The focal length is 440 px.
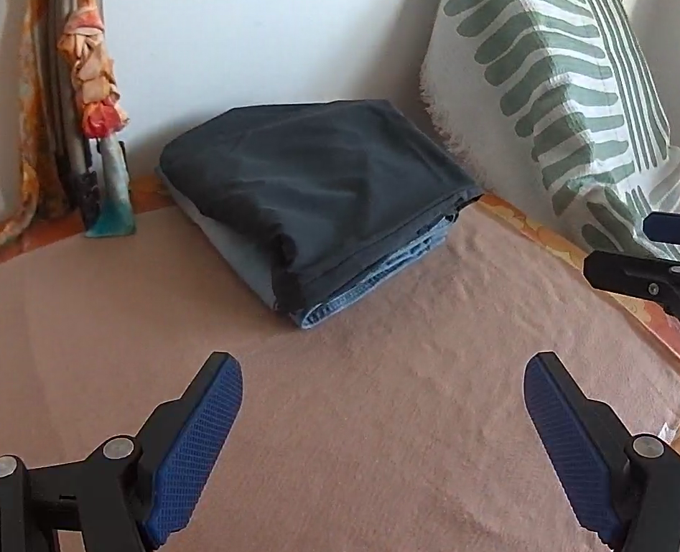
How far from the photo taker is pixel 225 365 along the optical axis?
0.110 metres

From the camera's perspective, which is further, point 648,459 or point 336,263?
point 336,263

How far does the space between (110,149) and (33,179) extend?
94mm

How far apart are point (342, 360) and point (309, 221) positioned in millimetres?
113

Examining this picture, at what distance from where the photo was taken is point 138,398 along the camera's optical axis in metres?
0.286

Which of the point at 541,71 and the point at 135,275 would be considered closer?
the point at 135,275

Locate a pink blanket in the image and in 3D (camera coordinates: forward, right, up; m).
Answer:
[392,480], at (0.278, 0.033, -0.140)

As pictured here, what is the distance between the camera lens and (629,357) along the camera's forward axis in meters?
0.363

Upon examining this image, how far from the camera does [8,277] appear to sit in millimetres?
343

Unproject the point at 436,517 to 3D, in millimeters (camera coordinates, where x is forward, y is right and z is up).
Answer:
(264, 61, -165)

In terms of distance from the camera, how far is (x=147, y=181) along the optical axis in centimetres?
46.6

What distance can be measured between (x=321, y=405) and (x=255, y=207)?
16.5 centimetres

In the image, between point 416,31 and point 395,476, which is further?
point 416,31

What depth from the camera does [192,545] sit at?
224 mm

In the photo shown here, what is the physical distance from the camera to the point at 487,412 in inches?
12.81

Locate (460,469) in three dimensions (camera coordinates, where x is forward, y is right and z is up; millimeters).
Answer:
(291, 83, -141)

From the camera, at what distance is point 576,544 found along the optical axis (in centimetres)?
25.0

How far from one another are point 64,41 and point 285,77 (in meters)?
0.291
